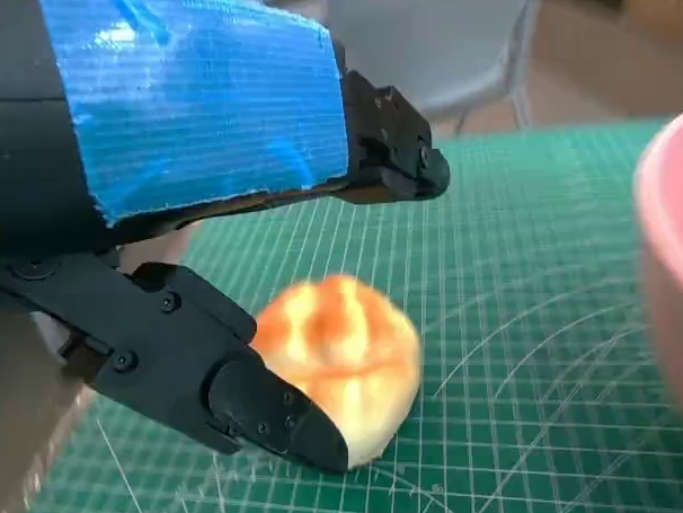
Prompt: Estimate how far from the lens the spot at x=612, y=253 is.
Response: Around 0.228 m

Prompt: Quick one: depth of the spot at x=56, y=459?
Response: Around 0.199 m

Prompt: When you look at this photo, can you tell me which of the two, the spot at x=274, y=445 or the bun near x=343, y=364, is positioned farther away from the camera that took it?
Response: The bun near x=343, y=364

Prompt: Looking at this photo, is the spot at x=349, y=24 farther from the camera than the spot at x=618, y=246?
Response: Yes

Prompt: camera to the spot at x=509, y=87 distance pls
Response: Around 0.992 m

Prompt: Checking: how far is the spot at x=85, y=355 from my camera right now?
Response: Around 0.075 m

